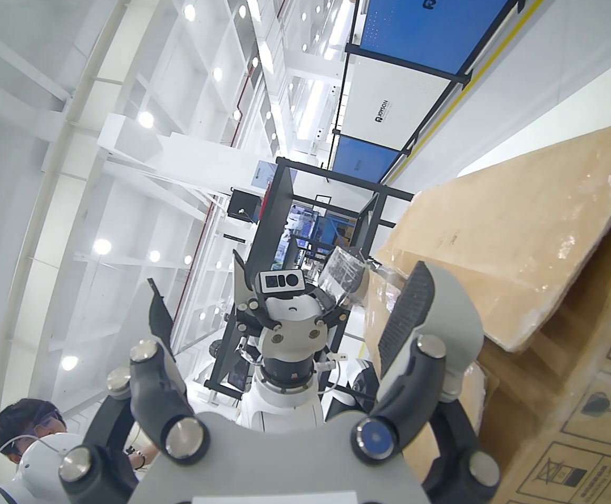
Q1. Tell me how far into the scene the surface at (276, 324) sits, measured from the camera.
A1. Approx. 24 cm.

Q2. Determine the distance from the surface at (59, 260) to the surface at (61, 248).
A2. Approx. 17 cm.

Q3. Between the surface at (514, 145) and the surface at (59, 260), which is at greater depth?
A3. The surface at (59, 260).

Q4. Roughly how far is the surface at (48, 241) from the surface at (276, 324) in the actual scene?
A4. Approx. 463 cm.

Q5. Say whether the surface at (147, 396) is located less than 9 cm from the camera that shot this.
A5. Yes.

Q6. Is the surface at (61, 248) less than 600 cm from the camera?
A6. Yes.

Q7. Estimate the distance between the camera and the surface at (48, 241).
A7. Approx. 320 cm.

